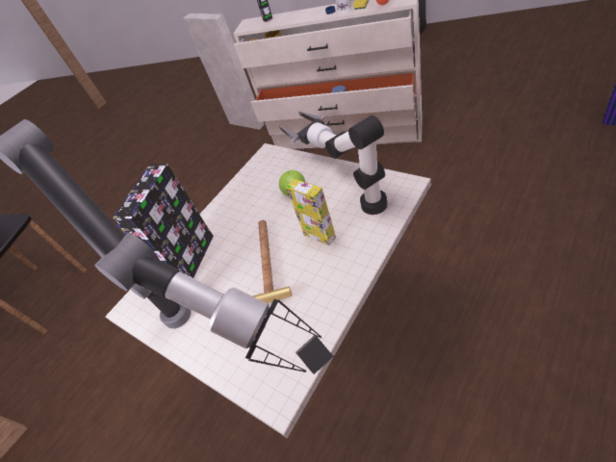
The hammer near [267, 269] has a depth from the camera of one hundred five centimetres.
From where the picture was taken, the cube near [314, 354] is about fifty-five centimetres away.
Measured from the camera, the box near [311, 211] is one hundred one centimetres away.
